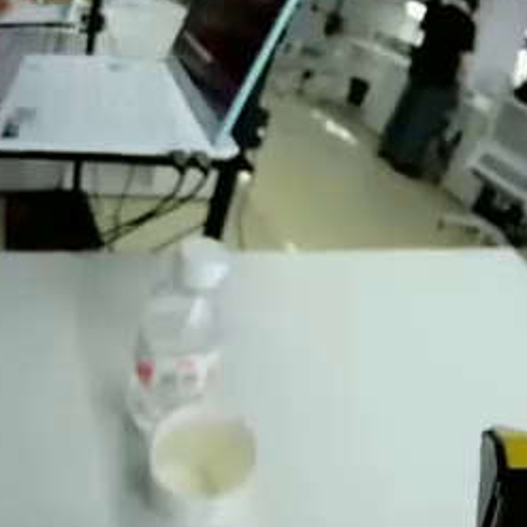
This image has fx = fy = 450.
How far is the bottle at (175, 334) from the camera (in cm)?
29.6
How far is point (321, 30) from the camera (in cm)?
457.3
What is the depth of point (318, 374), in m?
0.443
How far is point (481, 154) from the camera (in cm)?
237.0
